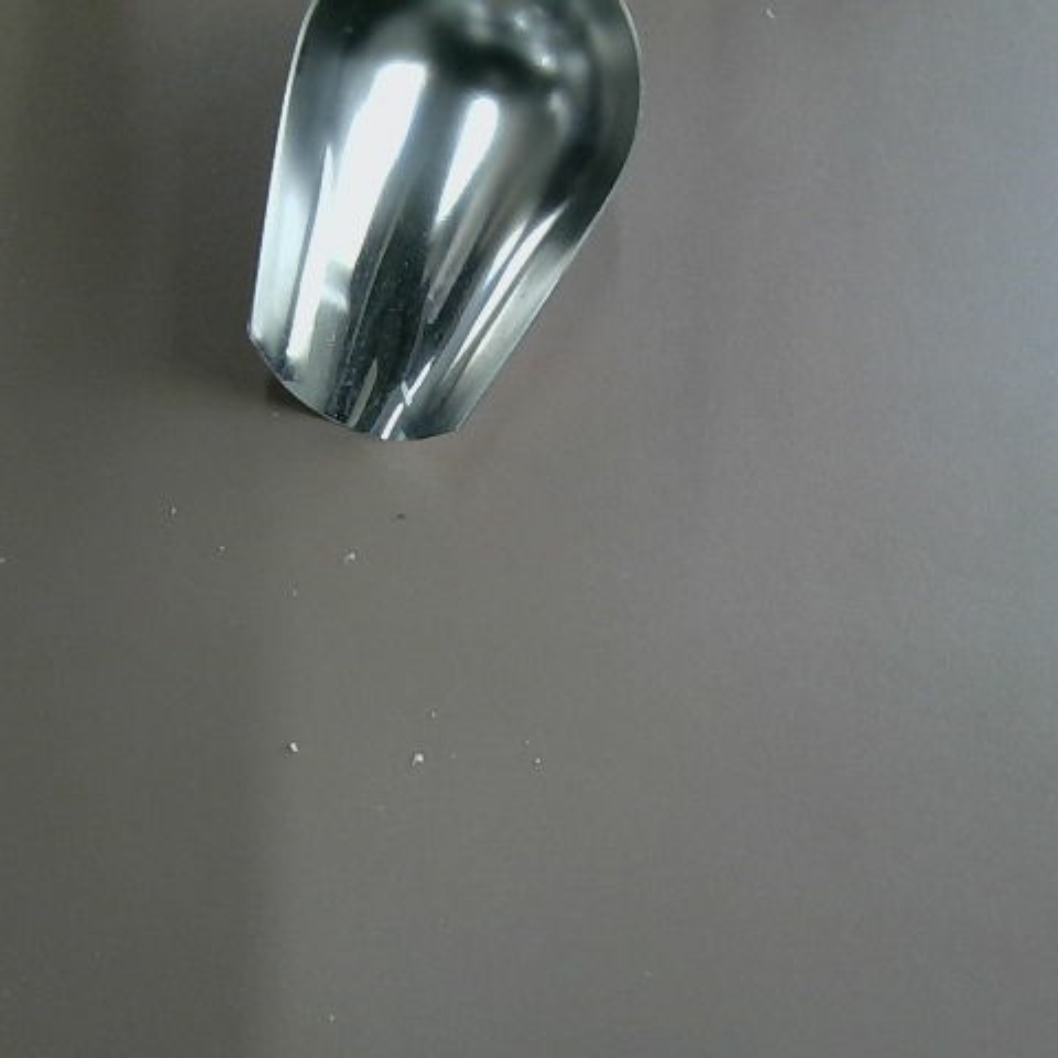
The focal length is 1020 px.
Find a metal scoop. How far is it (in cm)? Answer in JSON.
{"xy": [455, 142], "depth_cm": 29.4}
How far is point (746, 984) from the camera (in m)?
0.333
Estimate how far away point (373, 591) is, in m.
0.322
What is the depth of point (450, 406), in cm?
30.1
